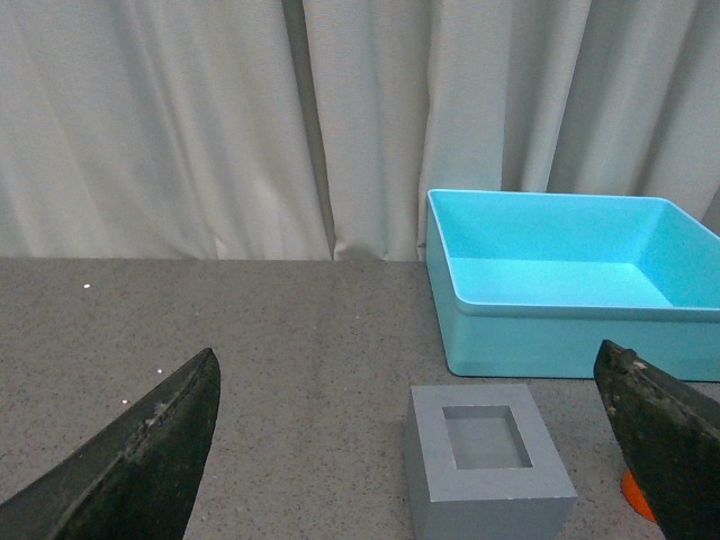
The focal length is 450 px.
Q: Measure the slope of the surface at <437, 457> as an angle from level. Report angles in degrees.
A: 1°
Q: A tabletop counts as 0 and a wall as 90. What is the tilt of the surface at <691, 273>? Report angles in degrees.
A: 85°
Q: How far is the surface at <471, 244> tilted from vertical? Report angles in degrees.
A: 2°
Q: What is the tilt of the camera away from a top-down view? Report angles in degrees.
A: 57°
